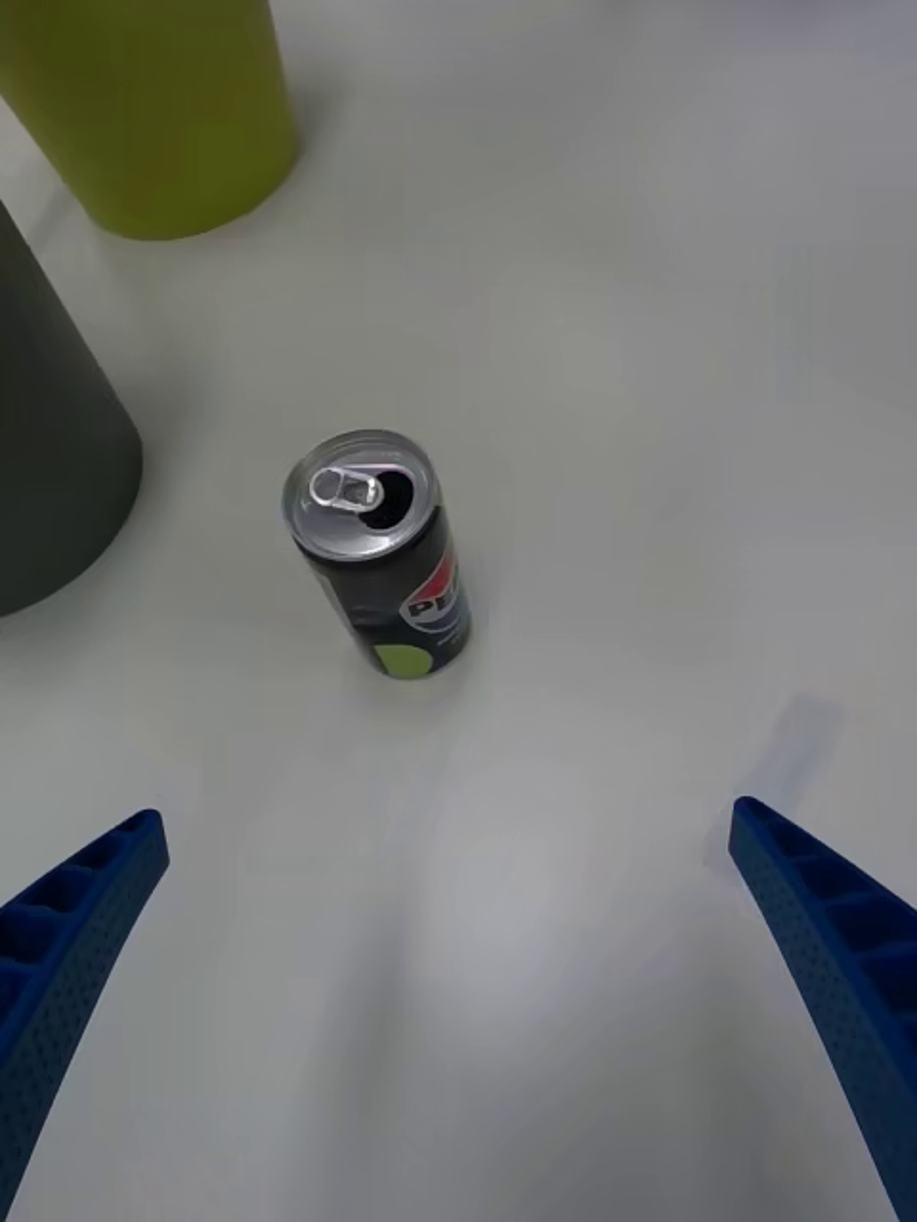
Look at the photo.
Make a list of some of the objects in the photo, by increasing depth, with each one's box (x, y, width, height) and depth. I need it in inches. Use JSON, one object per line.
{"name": "black pepsi can", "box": [283, 430, 187, 248], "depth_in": 9.6}
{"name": "dark gray cup", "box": [0, 206, 141, 409], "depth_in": 13.4}
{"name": "green cup", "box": [0, 0, 298, 239], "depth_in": 16.6}

